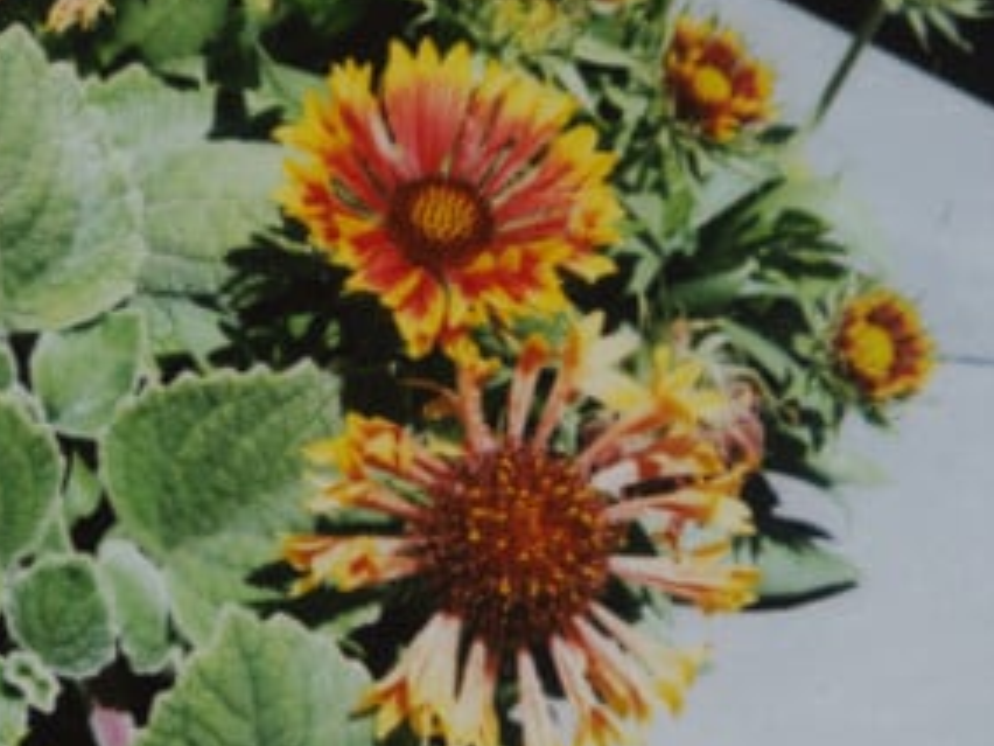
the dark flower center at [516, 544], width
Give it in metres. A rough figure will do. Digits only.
0.03
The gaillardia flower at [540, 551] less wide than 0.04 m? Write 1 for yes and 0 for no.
0
